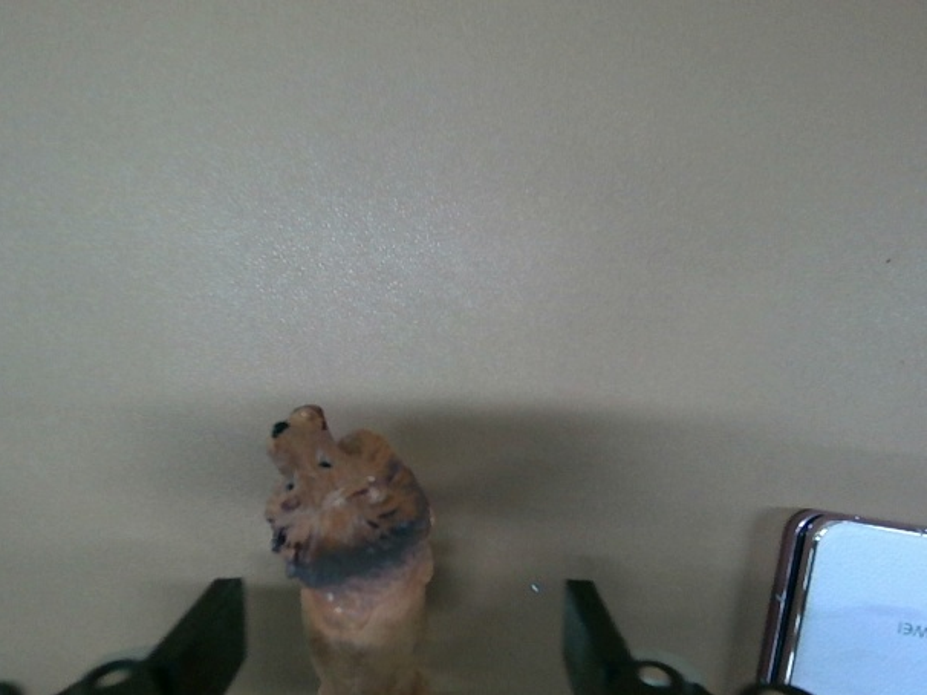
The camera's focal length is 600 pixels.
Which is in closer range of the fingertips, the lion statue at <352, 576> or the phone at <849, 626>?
the lion statue
